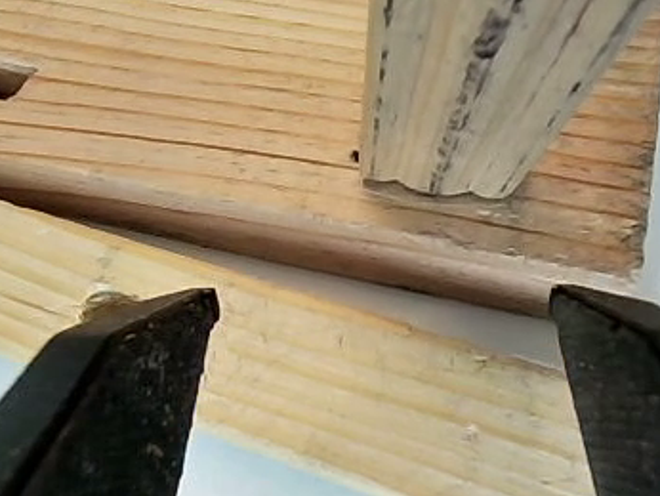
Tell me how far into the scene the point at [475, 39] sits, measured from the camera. The image puts the point at [475, 39] at a depth of 3.5 inches.
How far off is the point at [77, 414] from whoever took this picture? Measured from the camera, the point at [77, 414] is 2.5 inches away.
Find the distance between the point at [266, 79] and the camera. The distance between the lens and the point at [266, 79] is 6.2 inches.
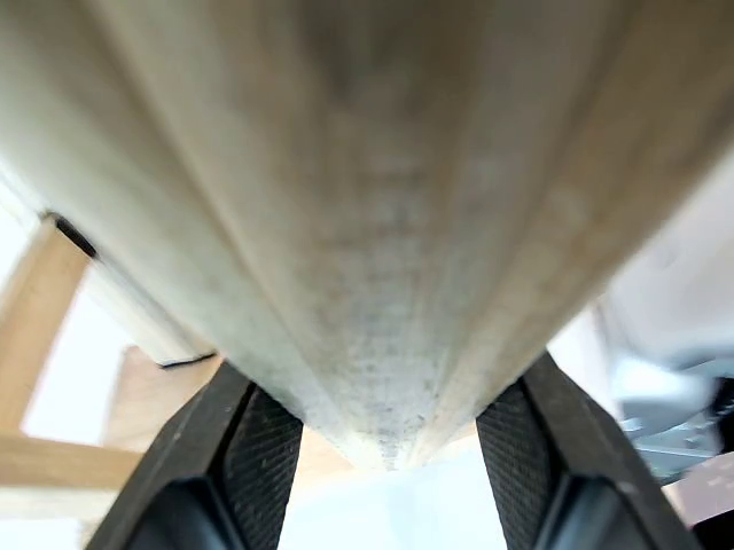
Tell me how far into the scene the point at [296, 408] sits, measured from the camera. The image puts the point at [296, 408] at a depth of 2.8 inches.
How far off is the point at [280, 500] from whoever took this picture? Measured from the camera, the point at [280, 500] is 2.9 inches away.
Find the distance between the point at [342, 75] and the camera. The distance between the lens and the point at [342, 75] is 1.2 inches.
